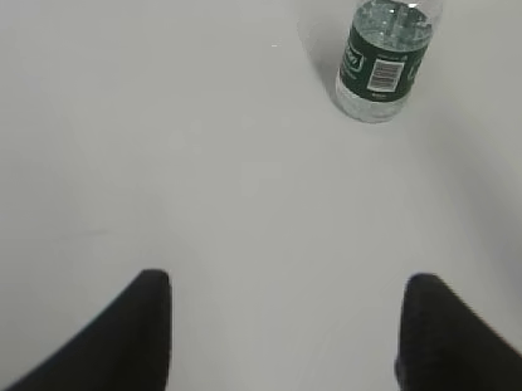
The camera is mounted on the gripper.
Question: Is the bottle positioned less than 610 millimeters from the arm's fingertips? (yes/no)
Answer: Yes.

